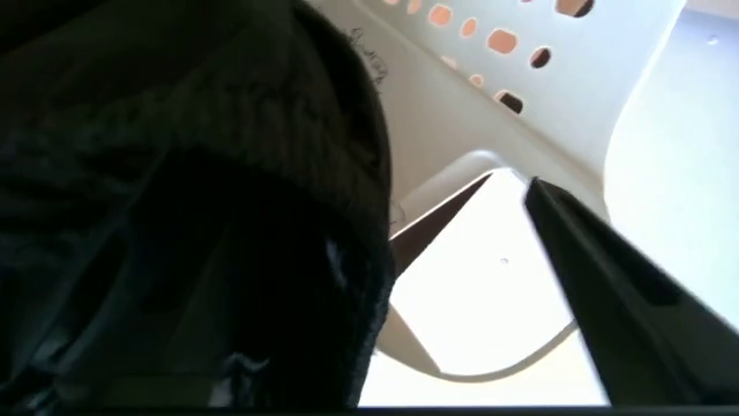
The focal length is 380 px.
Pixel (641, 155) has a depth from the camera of 52.0 centimetres.
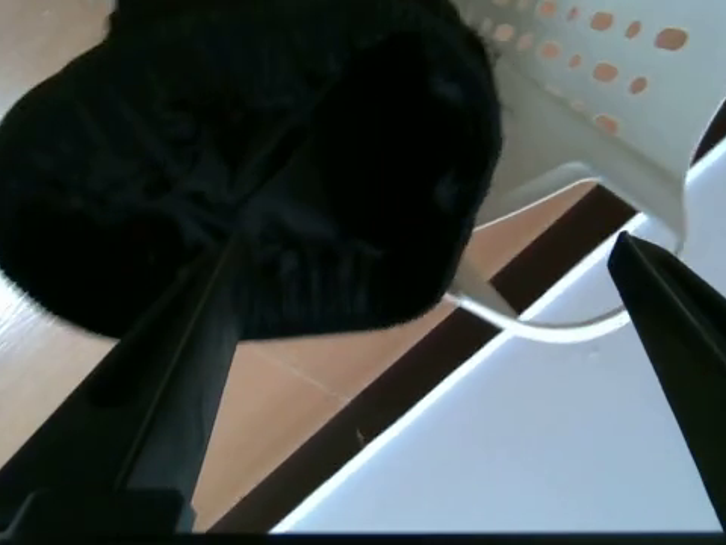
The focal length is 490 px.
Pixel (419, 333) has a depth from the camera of 82.4 centimetres.
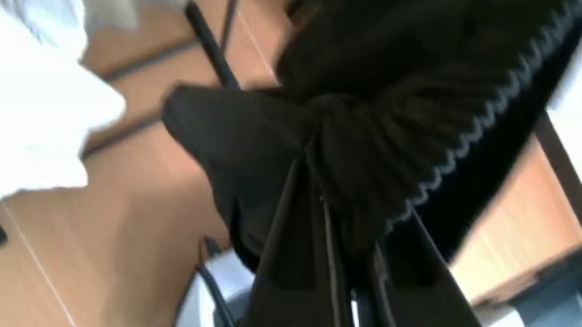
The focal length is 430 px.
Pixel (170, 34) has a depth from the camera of 128.8 centimetres.
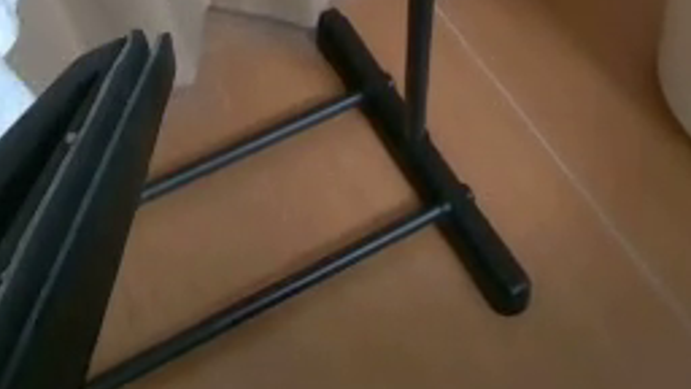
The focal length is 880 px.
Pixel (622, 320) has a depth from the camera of 84.8 centimetres.
